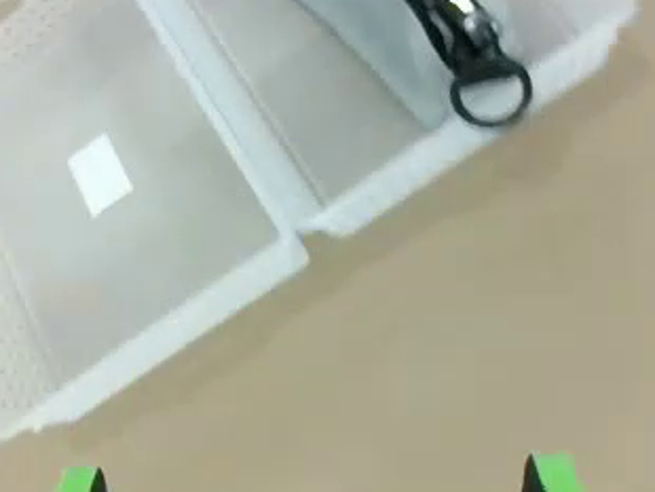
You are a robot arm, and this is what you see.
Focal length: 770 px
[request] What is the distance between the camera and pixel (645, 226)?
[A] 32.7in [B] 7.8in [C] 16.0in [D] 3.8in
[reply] [C]
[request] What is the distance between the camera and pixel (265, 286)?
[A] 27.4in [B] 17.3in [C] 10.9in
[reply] [B]
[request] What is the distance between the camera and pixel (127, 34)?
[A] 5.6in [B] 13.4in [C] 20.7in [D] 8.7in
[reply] [C]
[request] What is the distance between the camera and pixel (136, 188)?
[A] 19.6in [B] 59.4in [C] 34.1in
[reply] [A]
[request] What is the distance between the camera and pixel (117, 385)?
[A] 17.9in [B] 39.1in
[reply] [A]
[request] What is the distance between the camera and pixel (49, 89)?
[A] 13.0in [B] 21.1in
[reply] [B]
